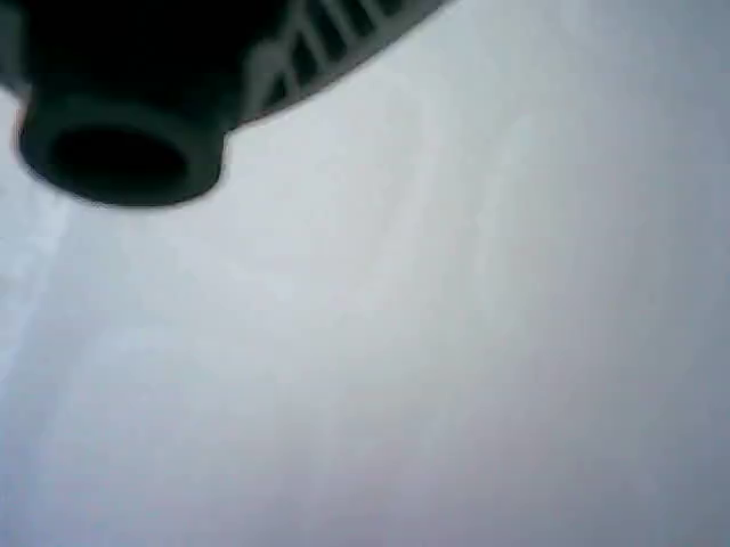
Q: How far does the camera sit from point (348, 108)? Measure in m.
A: 0.239
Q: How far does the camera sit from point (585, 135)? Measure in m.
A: 0.243
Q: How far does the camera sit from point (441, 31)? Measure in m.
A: 0.236
